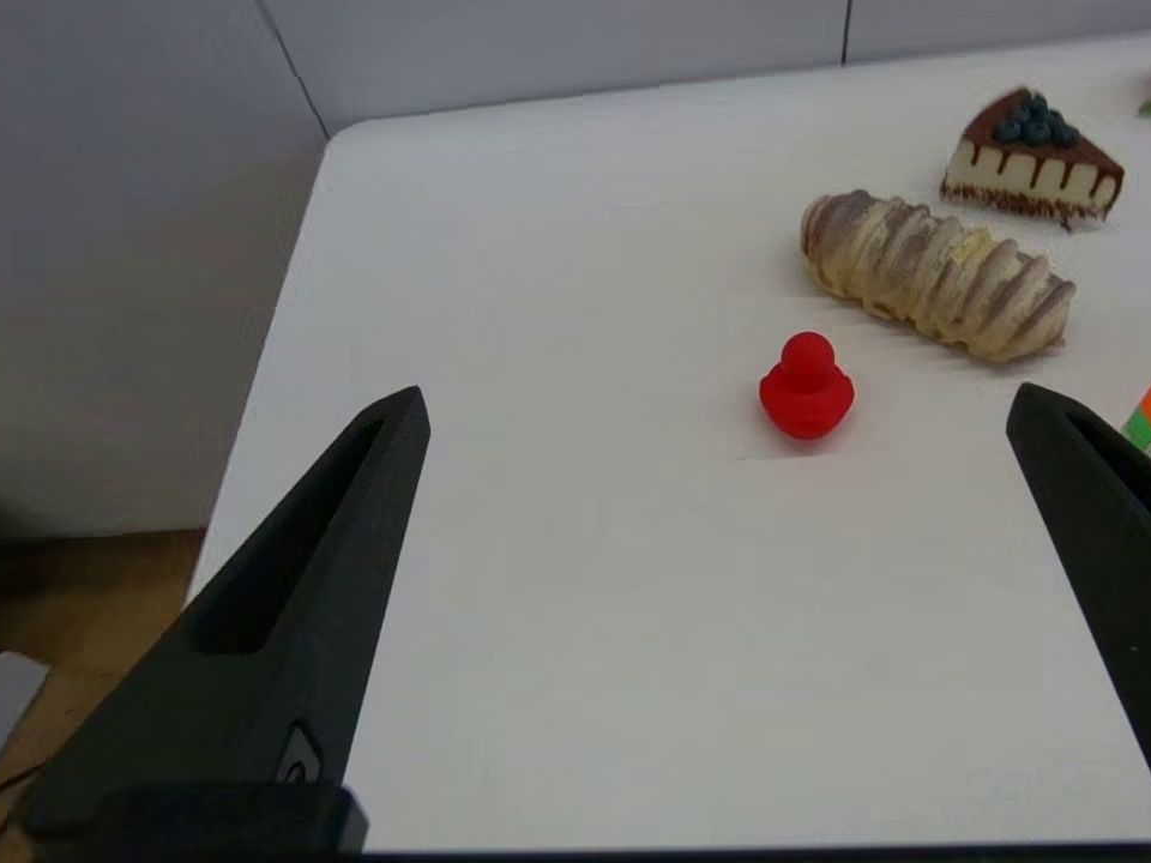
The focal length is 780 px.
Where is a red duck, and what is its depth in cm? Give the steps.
Position in the image: (807, 387)
Edge pixels: (781, 432), (834, 351)
Apparent size = sqrt((834 - 781)^2 + (432 - 351)^2) = 97 px
True size ≈ 4.7 cm
Distance from the camera = focal length * true size / apparent size = 780 * 4.7 / 97 = 37.8 cm
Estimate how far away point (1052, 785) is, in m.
0.293
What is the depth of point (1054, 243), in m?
0.454
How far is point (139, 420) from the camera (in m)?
0.866
